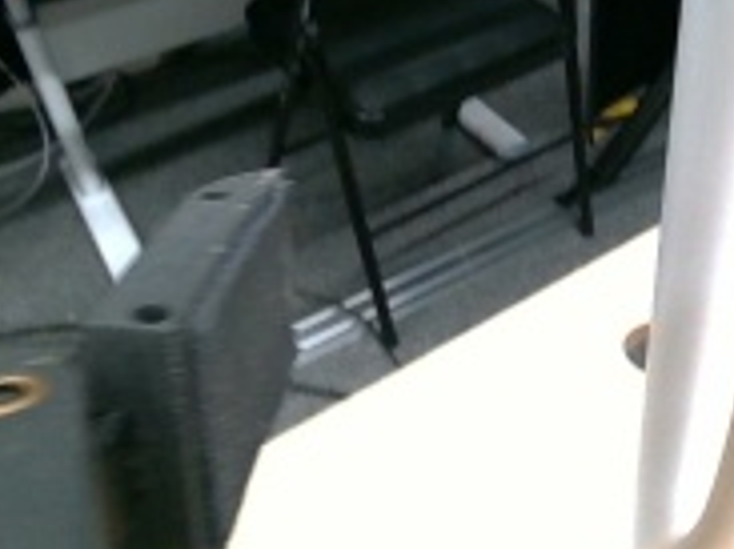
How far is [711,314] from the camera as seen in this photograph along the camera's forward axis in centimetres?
19.4

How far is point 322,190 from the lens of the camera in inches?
66.79

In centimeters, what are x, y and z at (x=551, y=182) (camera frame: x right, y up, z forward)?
(35.8, 17.8, 164.2)

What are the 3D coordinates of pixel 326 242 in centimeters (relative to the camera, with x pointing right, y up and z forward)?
(-6.7, 6.0, 159.0)

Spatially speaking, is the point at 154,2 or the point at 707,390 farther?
the point at 154,2

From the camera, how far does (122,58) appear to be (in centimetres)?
164.0

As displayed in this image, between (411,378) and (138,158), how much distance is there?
1.431 m

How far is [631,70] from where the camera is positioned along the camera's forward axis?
65.48 inches

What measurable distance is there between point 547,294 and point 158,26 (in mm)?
1252

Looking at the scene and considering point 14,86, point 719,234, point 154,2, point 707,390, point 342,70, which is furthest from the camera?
point 14,86

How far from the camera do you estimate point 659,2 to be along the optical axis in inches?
61.56

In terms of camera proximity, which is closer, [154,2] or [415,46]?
[415,46]

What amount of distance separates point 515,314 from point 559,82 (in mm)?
1437

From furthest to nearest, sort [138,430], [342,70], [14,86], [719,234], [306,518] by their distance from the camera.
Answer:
1. [14,86]
2. [342,70]
3. [306,518]
4. [719,234]
5. [138,430]

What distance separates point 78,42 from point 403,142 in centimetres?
64.0

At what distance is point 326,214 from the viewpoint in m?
1.644

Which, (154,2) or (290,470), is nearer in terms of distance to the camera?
(290,470)

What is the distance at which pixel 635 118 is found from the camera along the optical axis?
5.104 feet

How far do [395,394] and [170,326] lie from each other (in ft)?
1.537

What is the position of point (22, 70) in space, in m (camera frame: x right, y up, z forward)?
(-0.676, 0.408, 1.779)

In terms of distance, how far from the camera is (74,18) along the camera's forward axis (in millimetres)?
1552

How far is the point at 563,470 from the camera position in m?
0.485
